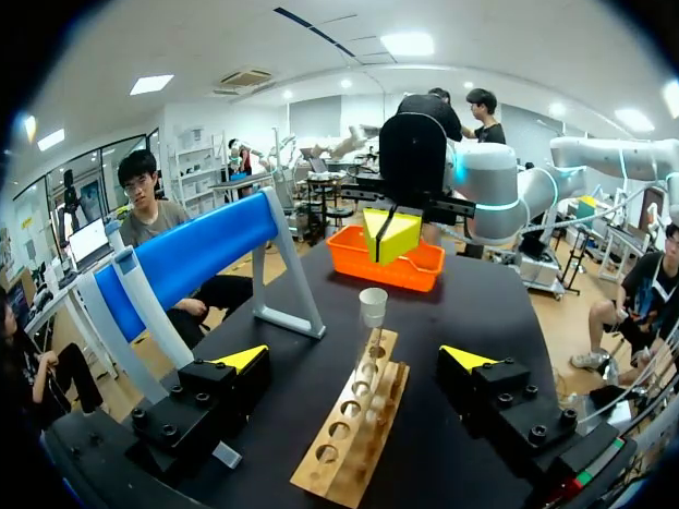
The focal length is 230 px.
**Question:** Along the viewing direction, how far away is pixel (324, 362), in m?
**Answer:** 0.36 m

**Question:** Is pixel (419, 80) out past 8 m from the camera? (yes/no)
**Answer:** No

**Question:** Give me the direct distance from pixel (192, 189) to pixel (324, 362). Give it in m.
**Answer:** 4.55 m

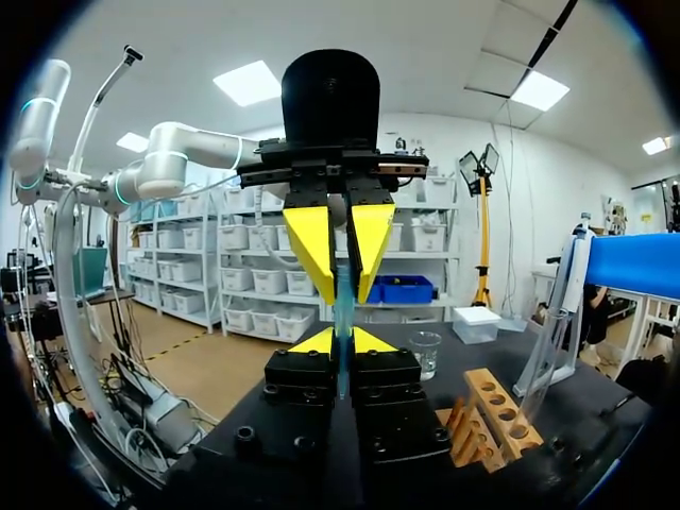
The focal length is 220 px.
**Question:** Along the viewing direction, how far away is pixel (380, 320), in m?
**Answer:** 2.07 m

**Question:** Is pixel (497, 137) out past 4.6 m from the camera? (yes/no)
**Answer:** No

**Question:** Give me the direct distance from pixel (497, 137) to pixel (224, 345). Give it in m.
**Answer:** 3.96 m

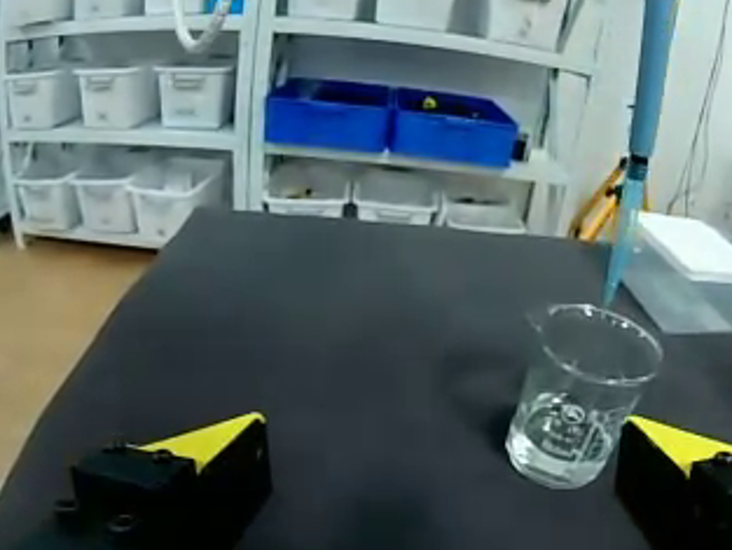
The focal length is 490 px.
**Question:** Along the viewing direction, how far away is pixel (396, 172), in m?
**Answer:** 1.93 m

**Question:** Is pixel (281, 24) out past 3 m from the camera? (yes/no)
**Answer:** No

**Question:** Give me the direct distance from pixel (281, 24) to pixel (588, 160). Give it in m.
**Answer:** 1.49 m

